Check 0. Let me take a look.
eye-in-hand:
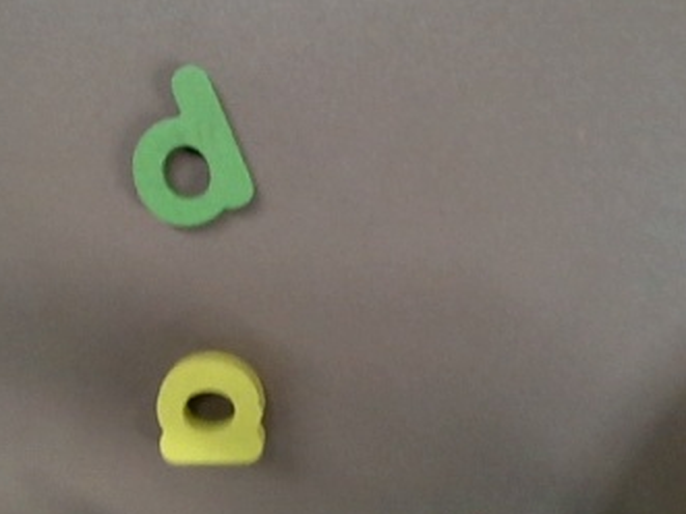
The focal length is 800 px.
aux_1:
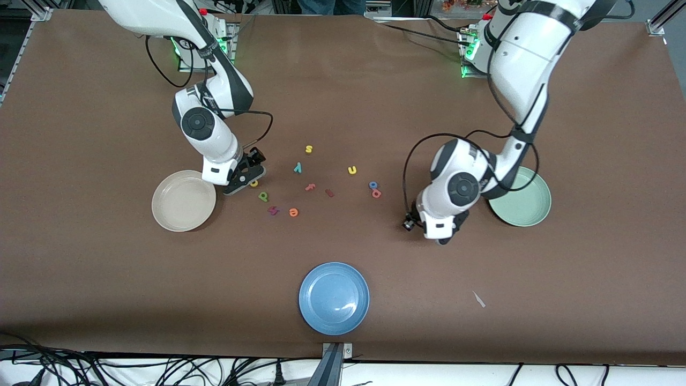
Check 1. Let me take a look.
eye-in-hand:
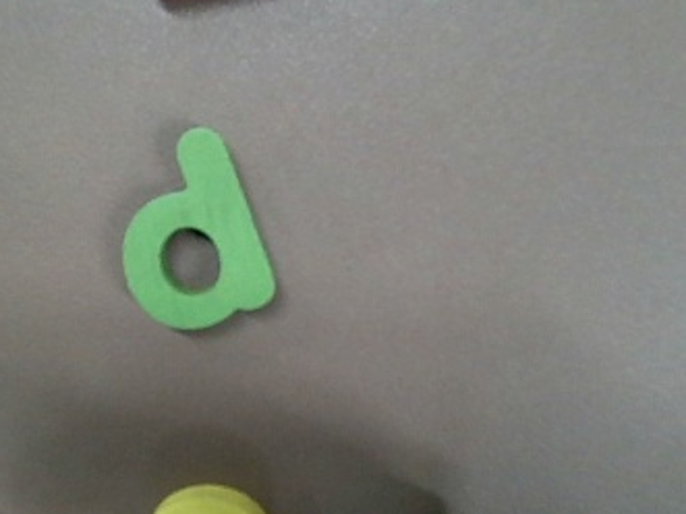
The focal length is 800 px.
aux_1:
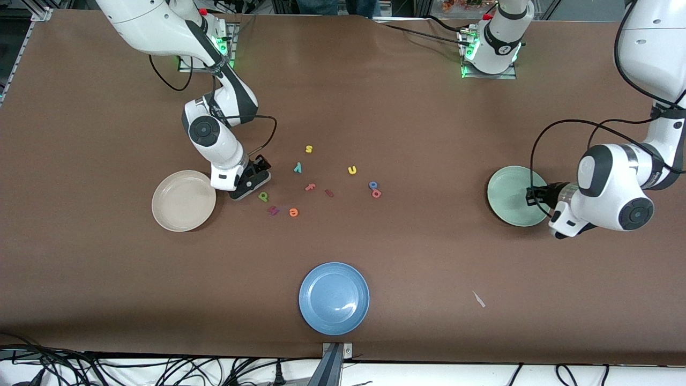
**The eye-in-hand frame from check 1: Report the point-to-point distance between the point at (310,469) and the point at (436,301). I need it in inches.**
1.5

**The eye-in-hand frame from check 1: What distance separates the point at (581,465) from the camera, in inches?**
6.0

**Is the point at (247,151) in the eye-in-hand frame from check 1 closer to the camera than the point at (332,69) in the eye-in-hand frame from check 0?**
Yes.

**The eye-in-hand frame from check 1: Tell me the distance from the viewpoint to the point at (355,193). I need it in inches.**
5.7

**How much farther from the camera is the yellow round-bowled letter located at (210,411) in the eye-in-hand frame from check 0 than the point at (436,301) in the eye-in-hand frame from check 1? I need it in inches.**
1.7

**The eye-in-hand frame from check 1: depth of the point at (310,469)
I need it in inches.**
5.9

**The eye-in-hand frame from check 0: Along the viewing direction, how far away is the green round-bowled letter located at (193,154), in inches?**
7.1

